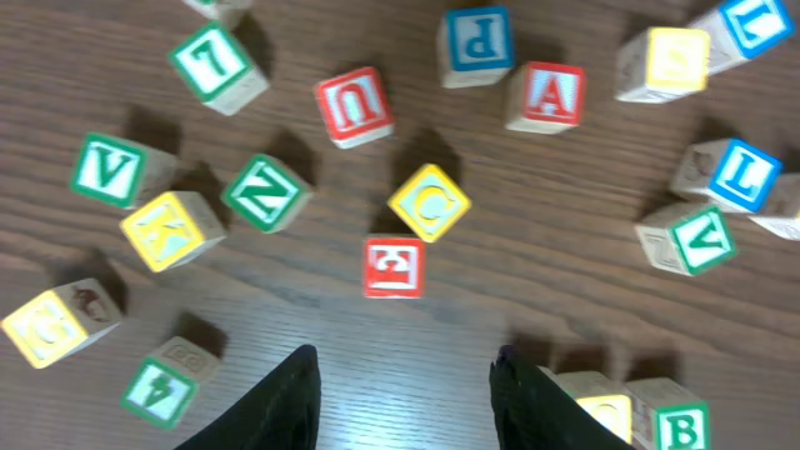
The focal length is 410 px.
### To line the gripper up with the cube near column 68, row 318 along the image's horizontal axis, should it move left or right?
Left.

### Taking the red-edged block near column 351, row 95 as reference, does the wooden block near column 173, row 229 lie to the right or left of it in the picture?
Left.

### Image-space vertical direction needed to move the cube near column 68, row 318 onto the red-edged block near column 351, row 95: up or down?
Up.

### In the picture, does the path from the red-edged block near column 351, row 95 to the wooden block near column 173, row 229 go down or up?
Down.

